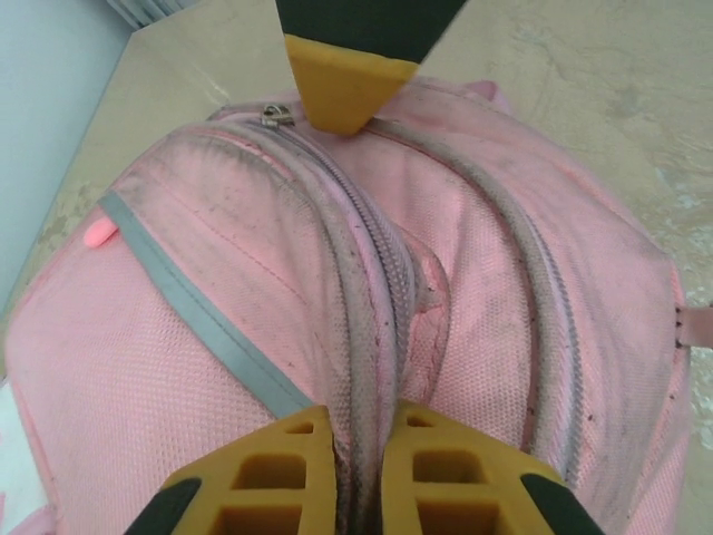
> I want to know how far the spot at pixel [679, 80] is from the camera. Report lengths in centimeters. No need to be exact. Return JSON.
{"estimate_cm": 24}
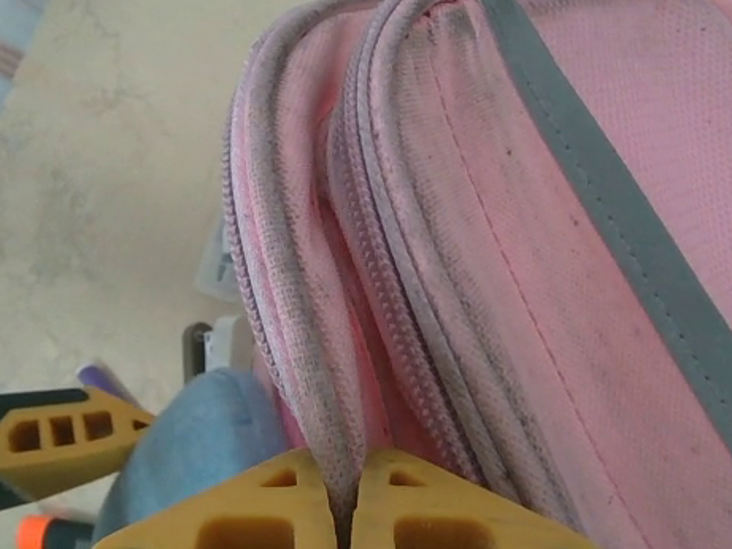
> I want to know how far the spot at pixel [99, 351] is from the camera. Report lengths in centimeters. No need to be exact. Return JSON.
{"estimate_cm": 48}
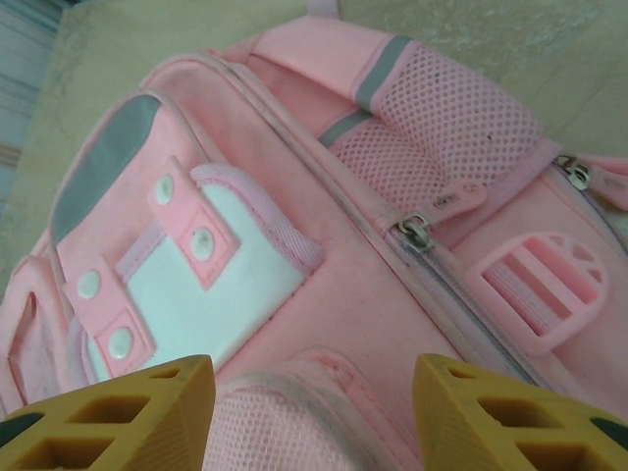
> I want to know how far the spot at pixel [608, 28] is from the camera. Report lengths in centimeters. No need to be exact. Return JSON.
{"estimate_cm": 18}
